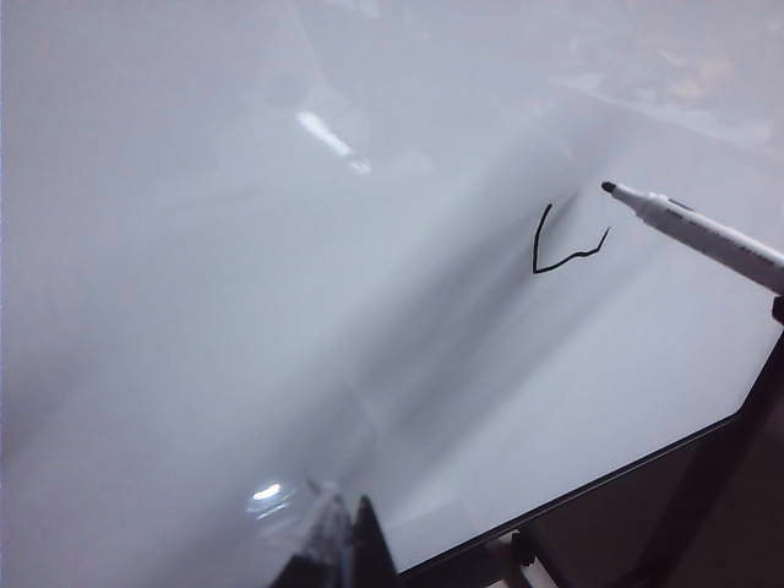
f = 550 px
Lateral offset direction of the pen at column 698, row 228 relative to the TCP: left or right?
right
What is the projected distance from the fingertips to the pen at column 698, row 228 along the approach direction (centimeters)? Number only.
16.0
